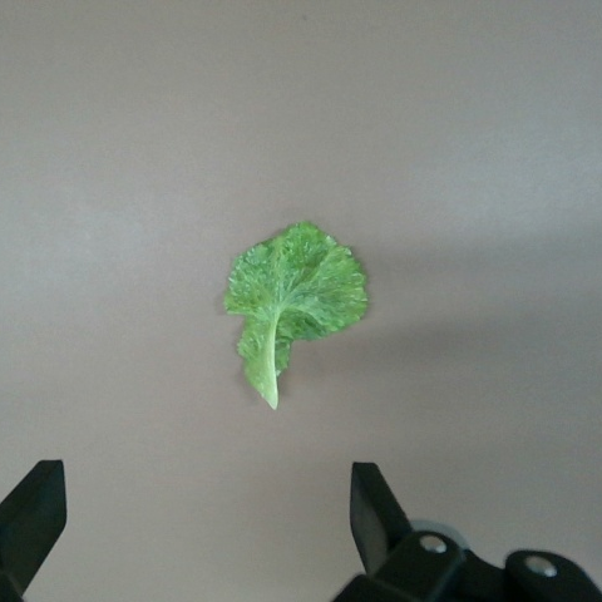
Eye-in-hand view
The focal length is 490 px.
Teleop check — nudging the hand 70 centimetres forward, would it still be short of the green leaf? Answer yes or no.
No
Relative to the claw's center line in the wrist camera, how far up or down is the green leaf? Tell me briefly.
Target offset 5.6 centimetres up.
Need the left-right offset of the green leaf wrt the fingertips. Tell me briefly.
Probably 6.5 centimetres right.
